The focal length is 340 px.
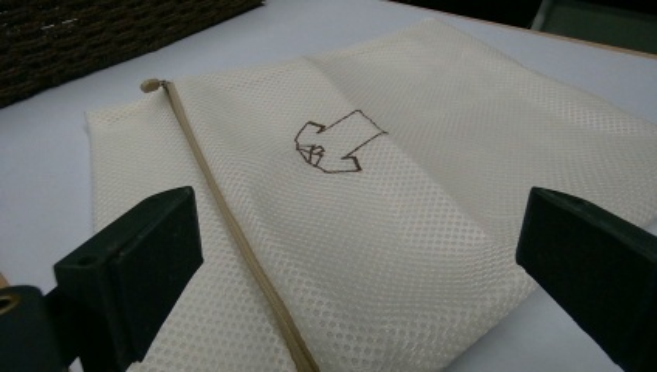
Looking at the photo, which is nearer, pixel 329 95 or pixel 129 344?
pixel 129 344

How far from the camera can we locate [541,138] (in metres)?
0.244

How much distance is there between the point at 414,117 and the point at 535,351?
17.6 cm

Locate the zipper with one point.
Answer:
(233, 233)

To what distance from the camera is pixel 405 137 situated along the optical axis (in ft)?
0.819

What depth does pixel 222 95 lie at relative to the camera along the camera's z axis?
0.916 feet

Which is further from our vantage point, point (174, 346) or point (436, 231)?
point (436, 231)

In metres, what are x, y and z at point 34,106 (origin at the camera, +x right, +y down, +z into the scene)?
(-0.258, -0.070, 0.294)

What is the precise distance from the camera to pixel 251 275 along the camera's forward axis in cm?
16.8

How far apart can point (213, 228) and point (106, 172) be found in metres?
0.101

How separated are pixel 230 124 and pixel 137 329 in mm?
201

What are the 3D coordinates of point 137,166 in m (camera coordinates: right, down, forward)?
(-0.131, -0.013, 0.230)

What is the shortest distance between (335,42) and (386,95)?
0.124 meters

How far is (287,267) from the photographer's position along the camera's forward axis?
16.2cm

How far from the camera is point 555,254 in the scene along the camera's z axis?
81 millimetres

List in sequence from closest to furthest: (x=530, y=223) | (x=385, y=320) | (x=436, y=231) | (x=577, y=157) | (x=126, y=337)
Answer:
(x=126, y=337) < (x=530, y=223) < (x=385, y=320) < (x=436, y=231) < (x=577, y=157)

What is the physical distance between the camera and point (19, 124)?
27.5 centimetres

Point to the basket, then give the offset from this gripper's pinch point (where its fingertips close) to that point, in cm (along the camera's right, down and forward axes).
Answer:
(93, 30), offset (-23.1, -15.5, 20.5)

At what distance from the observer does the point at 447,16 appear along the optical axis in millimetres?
438
